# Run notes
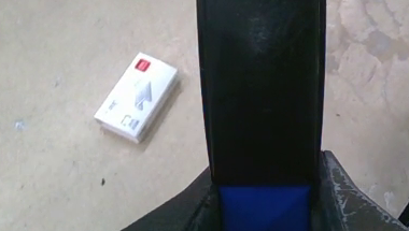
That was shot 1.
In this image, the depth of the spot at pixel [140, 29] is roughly 35.6 centimetres.
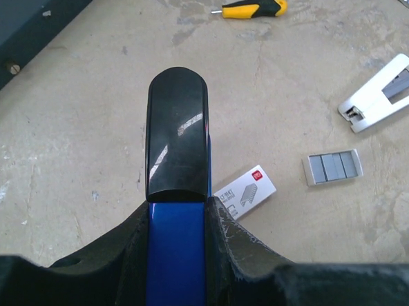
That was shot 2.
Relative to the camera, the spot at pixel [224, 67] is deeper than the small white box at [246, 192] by 4.9 centimetres.
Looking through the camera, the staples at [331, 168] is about 30.1 centimetres away.
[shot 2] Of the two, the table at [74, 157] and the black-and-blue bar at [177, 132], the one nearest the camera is the black-and-blue bar.
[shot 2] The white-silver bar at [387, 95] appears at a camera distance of 32.1 centimetres.
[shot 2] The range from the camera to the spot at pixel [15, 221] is 25.9 centimetres.
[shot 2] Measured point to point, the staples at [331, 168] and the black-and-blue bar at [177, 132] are 22.6 centimetres apart.
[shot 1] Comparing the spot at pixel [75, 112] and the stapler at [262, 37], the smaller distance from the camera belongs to the stapler at [262, 37].
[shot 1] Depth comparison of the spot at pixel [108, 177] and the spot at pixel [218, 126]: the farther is the spot at pixel [108, 177].
